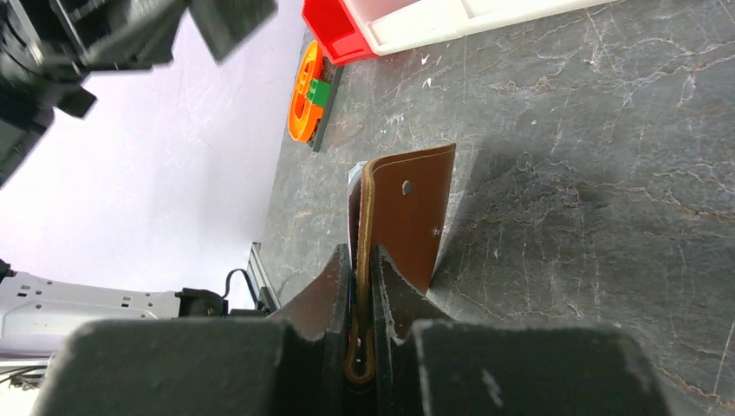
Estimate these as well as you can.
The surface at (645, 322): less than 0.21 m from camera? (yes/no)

yes

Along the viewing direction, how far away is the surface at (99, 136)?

~0.708 m

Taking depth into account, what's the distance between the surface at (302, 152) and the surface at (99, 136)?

~0.419 m

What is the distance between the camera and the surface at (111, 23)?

~0.222 m

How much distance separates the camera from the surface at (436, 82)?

~0.295 m

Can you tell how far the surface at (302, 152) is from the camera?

~0.613 m

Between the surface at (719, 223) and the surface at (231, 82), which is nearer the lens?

the surface at (719, 223)

